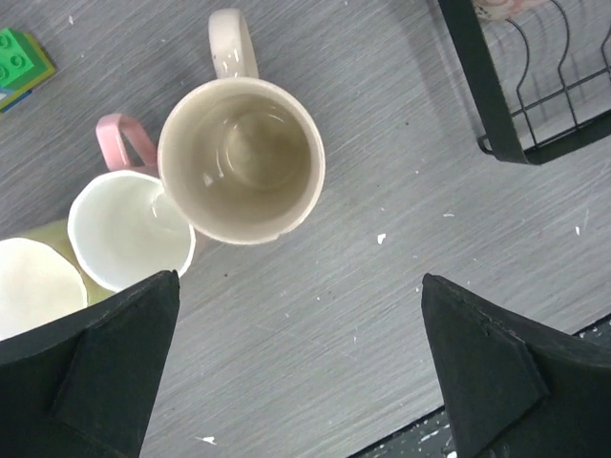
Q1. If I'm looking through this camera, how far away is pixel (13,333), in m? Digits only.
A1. 0.282

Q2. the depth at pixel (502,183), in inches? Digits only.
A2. 14.6

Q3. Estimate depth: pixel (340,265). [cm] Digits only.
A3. 38.9

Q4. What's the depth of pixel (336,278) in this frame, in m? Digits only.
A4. 0.392

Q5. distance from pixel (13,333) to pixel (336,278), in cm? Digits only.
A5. 25.7

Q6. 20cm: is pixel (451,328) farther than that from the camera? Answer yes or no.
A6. No

